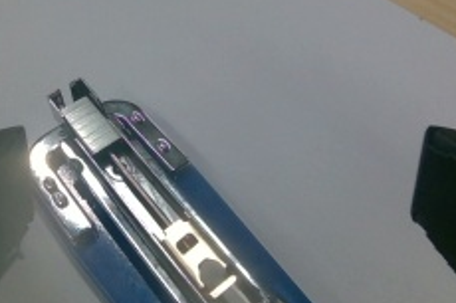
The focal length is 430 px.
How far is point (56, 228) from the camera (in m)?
0.159
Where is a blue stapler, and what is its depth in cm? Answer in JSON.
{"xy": [201, 294], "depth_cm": 12.4}
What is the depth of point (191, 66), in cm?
21.9
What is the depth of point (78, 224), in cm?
15.2
